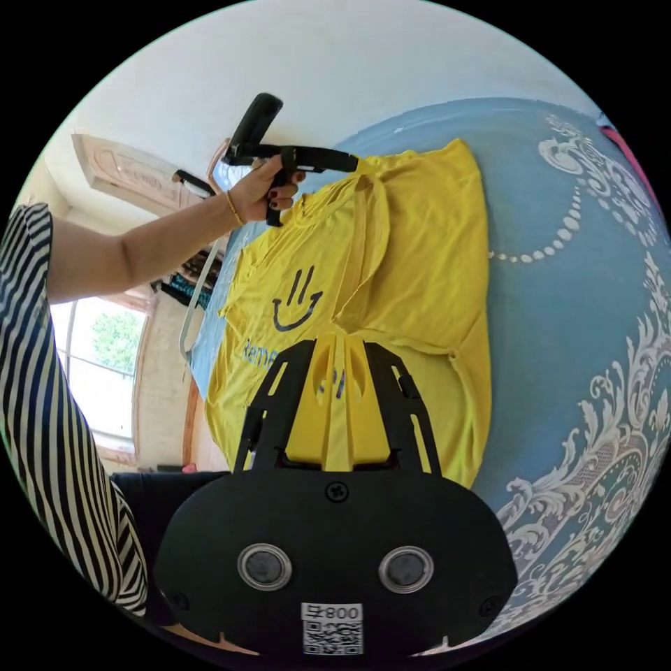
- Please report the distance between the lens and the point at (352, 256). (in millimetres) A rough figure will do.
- 256 mm
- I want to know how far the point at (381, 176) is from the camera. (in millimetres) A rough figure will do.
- 252 mm
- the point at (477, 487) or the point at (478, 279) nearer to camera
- the point at (477, 487)
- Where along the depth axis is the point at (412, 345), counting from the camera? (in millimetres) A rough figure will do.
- 172 mm
